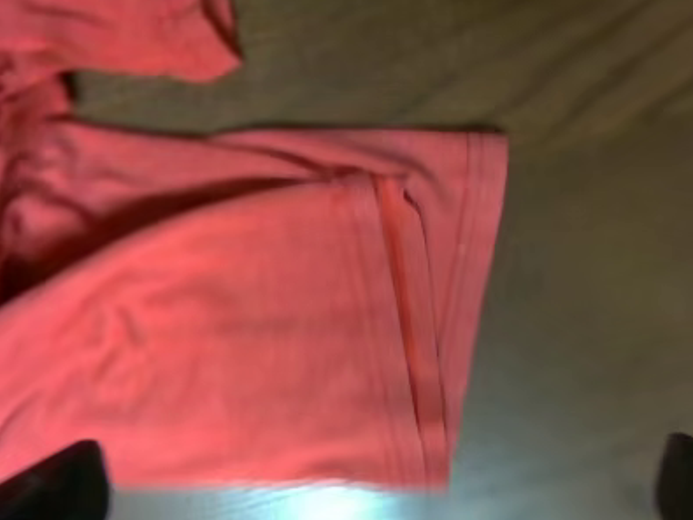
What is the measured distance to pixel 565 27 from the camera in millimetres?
262

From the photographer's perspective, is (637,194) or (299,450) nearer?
(637,194)

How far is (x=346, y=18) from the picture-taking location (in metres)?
0.265

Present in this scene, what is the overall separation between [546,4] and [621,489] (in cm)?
24.9

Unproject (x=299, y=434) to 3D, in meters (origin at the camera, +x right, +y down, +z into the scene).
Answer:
(-0.024, 0.089, 0.291)

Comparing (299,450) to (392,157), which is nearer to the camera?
(392,157)

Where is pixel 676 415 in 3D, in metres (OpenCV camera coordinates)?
(0.173, 0.081, 0.285)

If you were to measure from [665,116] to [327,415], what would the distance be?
0.724 feet

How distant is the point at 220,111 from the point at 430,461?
203mm

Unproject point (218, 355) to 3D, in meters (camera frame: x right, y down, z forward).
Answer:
(-0.063, 0.047, 0.284)

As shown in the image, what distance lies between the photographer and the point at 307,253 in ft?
0.904

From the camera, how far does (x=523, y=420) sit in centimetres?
28.8

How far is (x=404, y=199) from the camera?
27.2 cm

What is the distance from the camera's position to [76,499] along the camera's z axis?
0.289 ft

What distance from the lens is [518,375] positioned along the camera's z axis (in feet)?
0.936

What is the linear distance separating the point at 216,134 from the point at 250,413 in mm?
138

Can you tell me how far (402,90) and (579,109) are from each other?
8.5 cm

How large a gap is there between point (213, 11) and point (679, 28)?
0.706 ft

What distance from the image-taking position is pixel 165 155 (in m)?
0.272

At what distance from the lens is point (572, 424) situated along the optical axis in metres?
0.288
